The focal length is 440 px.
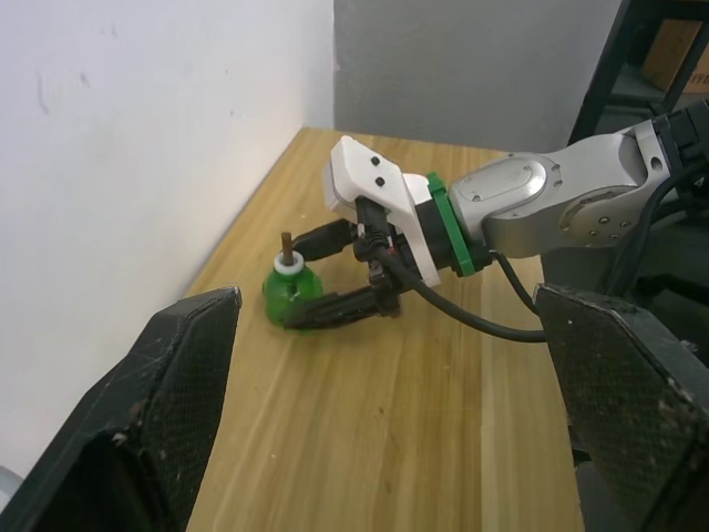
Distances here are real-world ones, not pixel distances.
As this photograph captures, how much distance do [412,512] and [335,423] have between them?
0.223 feet

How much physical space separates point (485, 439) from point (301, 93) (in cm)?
48.2

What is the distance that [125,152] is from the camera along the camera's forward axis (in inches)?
10.91

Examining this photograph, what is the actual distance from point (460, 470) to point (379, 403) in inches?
2.46

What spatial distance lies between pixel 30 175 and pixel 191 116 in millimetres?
147

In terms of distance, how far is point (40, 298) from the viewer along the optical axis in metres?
0.231

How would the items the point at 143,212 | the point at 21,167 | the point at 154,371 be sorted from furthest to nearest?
the point at 143,212 > the point at 21,167 > the point at 154,371

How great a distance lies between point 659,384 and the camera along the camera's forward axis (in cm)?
6.4

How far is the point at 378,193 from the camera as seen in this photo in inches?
9.81

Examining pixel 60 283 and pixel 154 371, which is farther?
pixel 60 283

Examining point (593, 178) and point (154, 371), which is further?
point (593, 178)

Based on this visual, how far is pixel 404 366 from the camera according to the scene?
30.6 centimetres

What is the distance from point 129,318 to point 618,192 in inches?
12.43

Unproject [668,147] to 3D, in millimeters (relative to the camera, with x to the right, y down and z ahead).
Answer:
(171, -61, 231)

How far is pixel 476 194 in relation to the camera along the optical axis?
265 millimetres

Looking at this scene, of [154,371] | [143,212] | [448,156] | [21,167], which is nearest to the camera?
[154,371]

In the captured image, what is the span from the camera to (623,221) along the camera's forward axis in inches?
9.74

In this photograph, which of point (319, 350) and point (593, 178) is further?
point (319, 350)

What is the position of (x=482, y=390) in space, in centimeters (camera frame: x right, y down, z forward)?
(8.8, 8.6, 29.3)

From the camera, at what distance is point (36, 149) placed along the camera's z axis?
0.712ft

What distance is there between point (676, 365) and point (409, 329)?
0.889 feet

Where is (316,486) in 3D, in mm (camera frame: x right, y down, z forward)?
(-19, 126, 246)

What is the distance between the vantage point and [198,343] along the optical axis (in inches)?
3.07
